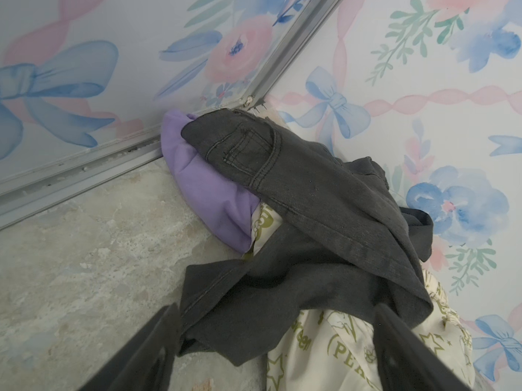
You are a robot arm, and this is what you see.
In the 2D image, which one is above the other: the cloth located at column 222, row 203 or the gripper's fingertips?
the cloth located at column 222, row 203
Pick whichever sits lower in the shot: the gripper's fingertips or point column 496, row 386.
point column 496, row 386
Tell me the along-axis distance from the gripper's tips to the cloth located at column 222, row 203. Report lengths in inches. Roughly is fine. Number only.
6
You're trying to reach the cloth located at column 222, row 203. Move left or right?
left
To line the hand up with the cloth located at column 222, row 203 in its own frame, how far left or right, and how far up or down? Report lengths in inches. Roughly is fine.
2 left; 2 down
